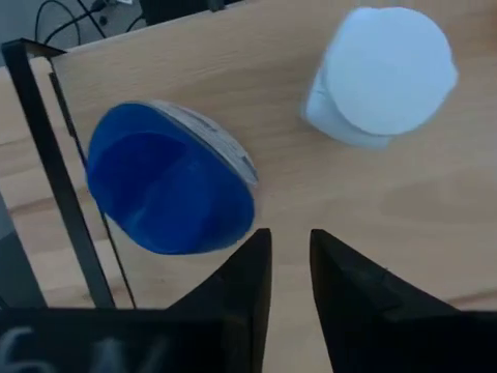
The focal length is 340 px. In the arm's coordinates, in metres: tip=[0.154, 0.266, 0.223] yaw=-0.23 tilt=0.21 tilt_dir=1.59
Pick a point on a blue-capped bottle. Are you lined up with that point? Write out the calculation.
Blue-capped bottle: at (167, 194)
Spot straight below the gripper: (289, 199)
Offset right in the picture ≈ -0.043 m
Offset up in the picture ≈ 0.017 m
Picture right, in the arm's axes = (cos(yaw), sin(yaw)) = (cos(-0.23), sin(-0.23)) = (0.974, -0.228)
Picture up, in the arm's axes = (-sin(yaw), cos(yaw)) = (0.228, 0.974)
Move = offset right · picture right + offset up · picture up = -0.043 · (0.974, -0.228) + 0.017 · (0.228, 0.974) = (-0.038, 0.026) m
Goal = tip + move = (0.154, 0.266) + (-0.038, 0.026) = (0.116, 0.292) m
Distance to move = √((-0.038)² + 0.026²) = 0.046 m
Lined up (within 0.02 m)? 0.046 ≥ 0.02, so no
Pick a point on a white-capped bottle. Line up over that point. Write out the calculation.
White-capped bottle: at (383, 73)
Spot straight below the gripper: (289, 199)
Offset right in the picture ≈ 0.027 m
Offset up in the picture ≈ 0.055 m
Picture right, in the arm's axes = (cos(yaw), sin(yaw)) = (cos(-0.23), sin(-0.23)) = (0.974, -0.228)
Picture up, in the arm's axes = (-sin(yaw), cos(yaw)) = (0.228, 0.974)
Move = offset right · picture right + offset up · picture up = 0.027 · (0.974, -0.228) + 0.055 · (0.228, 0.974) = (0.039, 0.047) m
Goal = tip + move = (0.154, 0.266) + (0.039, 0.047) = (0.193, 0.313) m
Distance to move = √(0.039² + 0.047²) = 0.061 m
Lined up already (within 0.02 m)? 0.061 ≥ 0.02, so no
